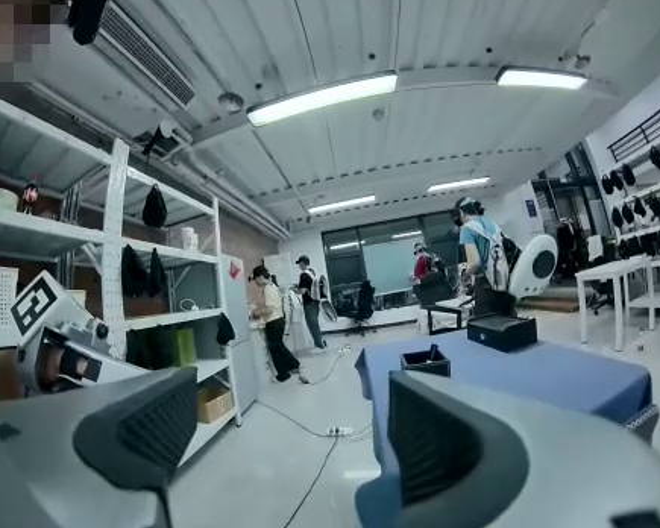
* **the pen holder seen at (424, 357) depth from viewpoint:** 0.5 meters
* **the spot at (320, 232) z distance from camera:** 5.0 meters
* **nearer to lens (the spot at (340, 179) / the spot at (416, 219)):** the spot at (340, 179)
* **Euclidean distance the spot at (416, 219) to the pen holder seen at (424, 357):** 5.2 meters
